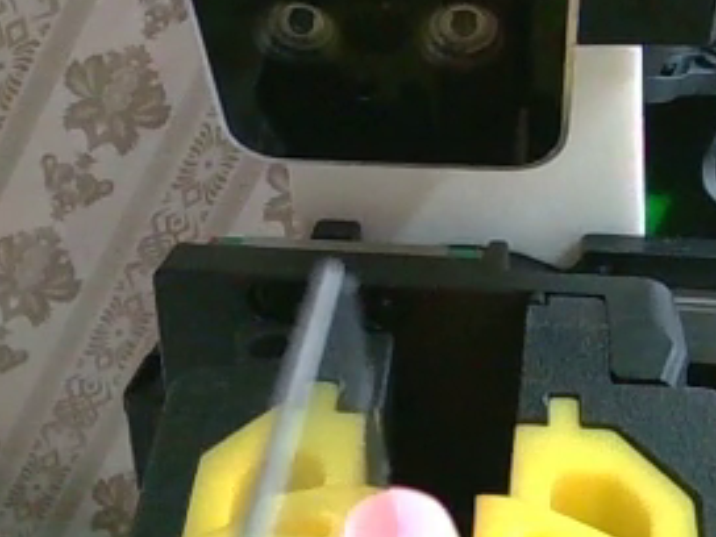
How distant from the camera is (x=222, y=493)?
11.3 centimetres

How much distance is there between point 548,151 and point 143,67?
54.6 centimetres

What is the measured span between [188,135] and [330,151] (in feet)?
1.779

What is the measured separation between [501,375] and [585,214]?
28 millimetres

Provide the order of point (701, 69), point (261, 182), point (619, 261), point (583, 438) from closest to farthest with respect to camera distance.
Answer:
1. point (583, 438)
2. point (619, 261)
3. point (701, 69)
4. point (261, 182)

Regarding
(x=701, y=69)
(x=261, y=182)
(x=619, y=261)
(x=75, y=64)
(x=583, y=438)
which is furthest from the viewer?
(x=261, y=182)

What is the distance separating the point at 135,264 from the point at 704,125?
505 mm

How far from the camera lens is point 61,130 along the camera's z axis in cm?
64.1

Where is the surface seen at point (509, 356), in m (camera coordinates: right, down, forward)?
(0.020, 0.012, 0.139)

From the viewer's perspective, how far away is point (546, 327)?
0.422 feet

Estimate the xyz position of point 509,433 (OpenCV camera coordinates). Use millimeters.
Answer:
(21, 22, 144)

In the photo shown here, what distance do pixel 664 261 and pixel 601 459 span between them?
44 millimetres

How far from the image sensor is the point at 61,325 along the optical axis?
0.695 metres

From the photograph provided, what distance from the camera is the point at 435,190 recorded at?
0.496 ft

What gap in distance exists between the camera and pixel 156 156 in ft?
2.156

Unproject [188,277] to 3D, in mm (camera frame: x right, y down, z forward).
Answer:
(-23, 1, 142)

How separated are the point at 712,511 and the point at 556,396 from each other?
0.021 meters

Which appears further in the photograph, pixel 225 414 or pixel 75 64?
pixel 75 64

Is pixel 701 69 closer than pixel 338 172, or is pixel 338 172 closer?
pixel 338 172

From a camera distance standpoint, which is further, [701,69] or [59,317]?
[59,317]

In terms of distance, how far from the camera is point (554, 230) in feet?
0.505

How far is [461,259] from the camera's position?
0.471ft

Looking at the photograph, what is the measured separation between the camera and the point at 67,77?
2.061ft
